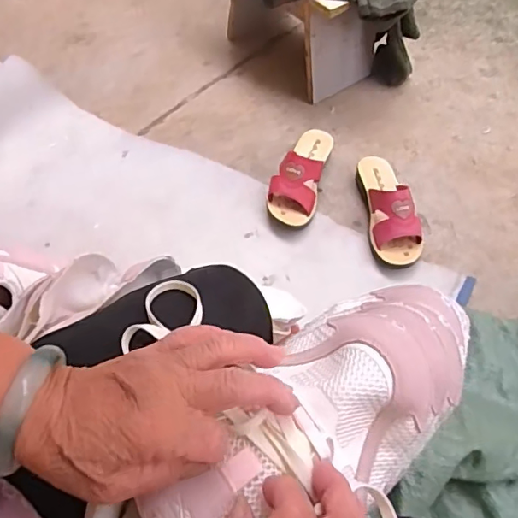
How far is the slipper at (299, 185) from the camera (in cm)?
96.4
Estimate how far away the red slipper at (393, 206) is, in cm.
91.9
